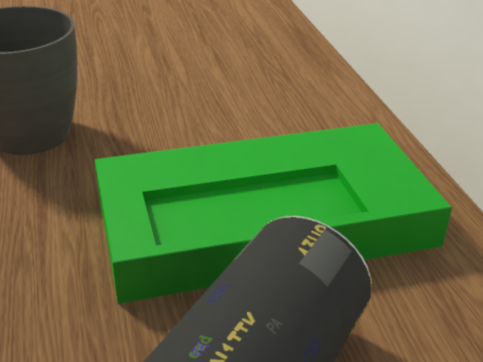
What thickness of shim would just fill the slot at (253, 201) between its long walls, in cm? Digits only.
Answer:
5.1
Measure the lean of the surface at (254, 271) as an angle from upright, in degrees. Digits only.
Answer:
75
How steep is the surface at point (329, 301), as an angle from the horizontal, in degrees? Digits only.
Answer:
47
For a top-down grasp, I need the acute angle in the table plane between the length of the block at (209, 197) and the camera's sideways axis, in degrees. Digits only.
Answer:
15
